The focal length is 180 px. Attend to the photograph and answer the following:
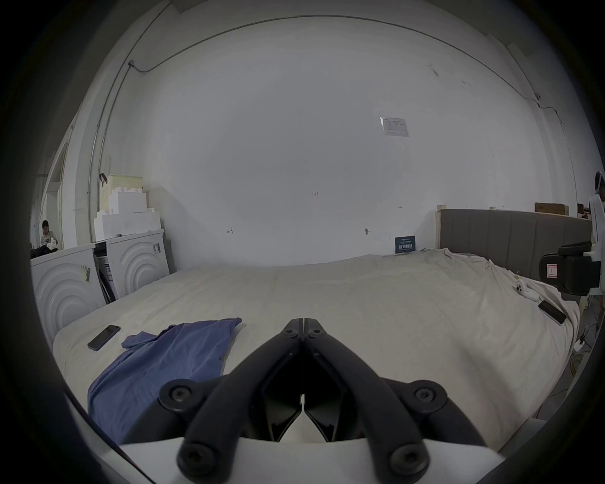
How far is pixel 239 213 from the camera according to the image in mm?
1231

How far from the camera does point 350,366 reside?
0.06m

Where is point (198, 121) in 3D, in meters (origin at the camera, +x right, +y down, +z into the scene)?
(-0.899, -1.036, 1.124)

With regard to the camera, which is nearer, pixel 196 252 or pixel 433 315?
pixel 433 315

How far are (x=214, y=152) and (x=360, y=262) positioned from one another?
1.33 m

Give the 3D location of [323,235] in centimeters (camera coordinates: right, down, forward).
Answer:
(14.2, -4.9, 122.1)

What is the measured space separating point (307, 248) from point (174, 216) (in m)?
1.16

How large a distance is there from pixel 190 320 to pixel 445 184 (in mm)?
1816

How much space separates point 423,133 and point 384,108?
0.37 m

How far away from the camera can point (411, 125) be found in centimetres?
104.3

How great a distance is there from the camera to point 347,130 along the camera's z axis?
43.13 inches

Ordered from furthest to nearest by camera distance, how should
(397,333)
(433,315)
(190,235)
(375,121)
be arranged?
(190,235) → (375,121) → (433,315) → (397,333)

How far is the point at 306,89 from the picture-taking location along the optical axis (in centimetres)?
104.6

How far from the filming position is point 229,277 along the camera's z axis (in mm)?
967

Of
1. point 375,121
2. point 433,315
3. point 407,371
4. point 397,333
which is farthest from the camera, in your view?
point 375,121

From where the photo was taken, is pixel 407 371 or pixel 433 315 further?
pixel 433 315

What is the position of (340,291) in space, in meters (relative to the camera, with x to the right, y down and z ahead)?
(0.151, 0.197, 0.696)

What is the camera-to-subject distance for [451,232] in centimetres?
93.2

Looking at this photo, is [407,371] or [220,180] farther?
[220,180]

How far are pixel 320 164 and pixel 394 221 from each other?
0.67 metres

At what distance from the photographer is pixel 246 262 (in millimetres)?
1279

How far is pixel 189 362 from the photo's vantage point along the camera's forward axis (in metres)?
0.30

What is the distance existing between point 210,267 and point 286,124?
1195 millimetres
